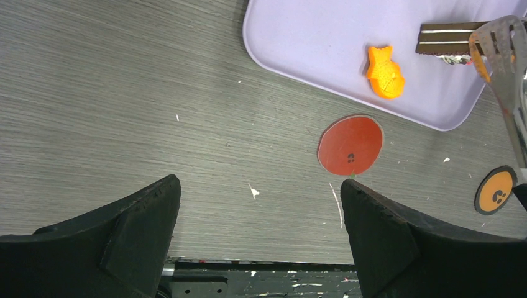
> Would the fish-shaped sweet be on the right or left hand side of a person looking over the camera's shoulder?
Right
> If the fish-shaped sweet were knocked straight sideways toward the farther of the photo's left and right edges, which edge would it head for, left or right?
Left
